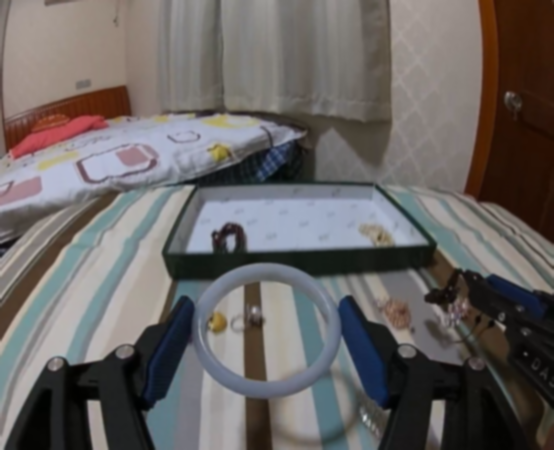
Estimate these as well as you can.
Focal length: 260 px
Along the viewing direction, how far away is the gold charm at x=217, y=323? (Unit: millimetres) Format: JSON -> {"answer_mm": 213}
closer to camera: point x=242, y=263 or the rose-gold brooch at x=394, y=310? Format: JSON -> {"answer": "rose-gold brooch at x=394, y=310"}
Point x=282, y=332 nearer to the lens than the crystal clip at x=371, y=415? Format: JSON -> {"answer": false}
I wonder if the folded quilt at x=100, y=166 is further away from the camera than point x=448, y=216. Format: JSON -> {"answer": true}
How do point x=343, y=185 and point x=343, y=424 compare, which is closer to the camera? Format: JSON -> {"answer": "point x=343, y=424"}
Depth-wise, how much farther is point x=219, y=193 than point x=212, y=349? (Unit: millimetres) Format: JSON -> {"answer_mm": 249}
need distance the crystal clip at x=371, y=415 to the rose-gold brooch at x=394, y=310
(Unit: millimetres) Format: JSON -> {"answer_mm": 112}
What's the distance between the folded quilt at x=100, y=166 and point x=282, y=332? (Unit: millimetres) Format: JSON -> {"answer_mm": 699}
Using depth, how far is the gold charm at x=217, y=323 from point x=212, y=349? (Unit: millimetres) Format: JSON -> {"answer_mm": 26}
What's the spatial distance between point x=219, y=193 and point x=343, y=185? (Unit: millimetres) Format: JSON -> {"answer_mm": 222}
